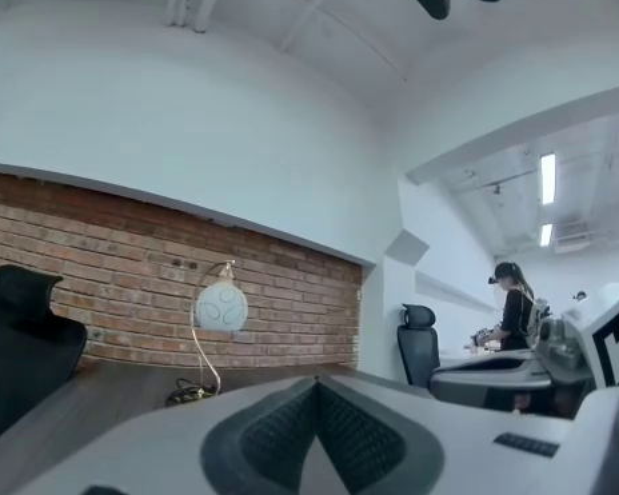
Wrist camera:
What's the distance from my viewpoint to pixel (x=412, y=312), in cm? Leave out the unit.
110.7
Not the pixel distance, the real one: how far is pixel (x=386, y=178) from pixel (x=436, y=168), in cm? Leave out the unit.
38.3
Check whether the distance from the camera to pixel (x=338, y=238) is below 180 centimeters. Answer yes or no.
yes
